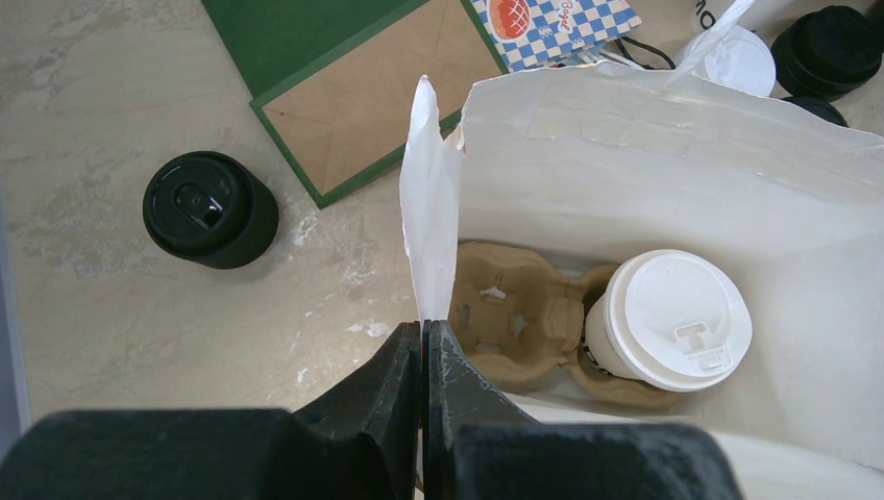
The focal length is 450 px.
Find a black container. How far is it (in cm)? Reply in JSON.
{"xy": [210, 210], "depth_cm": 33.9}
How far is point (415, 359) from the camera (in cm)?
11.8
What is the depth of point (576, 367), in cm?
34.4
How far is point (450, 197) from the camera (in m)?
0.17
